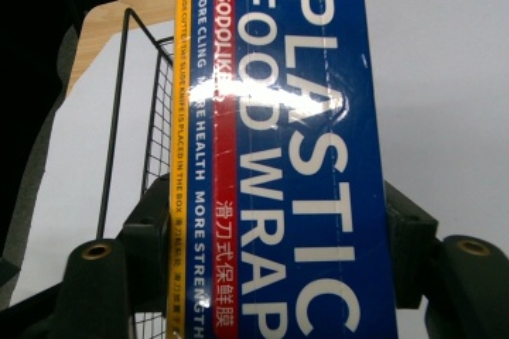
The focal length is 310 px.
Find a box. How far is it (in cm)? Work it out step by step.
Pixel: (294, 175)
Edge pixels: (171, 175), (380, 165)
Apparent span = √((380 − 171)² + (175 − 165)²) = 209 px
True span ≈ 4.6 cm
Distance = focal length × true span ÷ apparent span = 310 × 4.6 ÷ 209 = 6.8 cm
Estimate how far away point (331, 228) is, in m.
0.065
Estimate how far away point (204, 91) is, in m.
0.071
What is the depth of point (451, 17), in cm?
26.2
